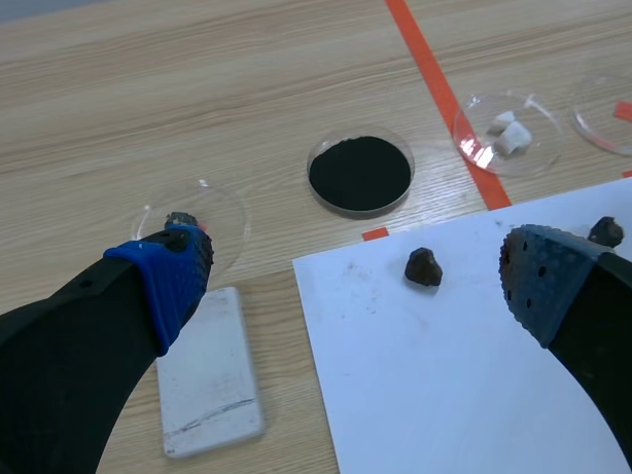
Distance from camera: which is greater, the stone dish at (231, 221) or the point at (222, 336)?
the stone dish at (231, 221)
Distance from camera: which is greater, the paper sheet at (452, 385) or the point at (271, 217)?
the point at (271, 217)
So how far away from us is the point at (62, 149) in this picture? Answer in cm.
approximately 38.6 cm
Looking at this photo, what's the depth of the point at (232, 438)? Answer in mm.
approximately 246 mm
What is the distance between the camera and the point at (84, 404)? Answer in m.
approximately 0.074 m
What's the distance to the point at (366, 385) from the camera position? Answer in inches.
approximately 10.5 in
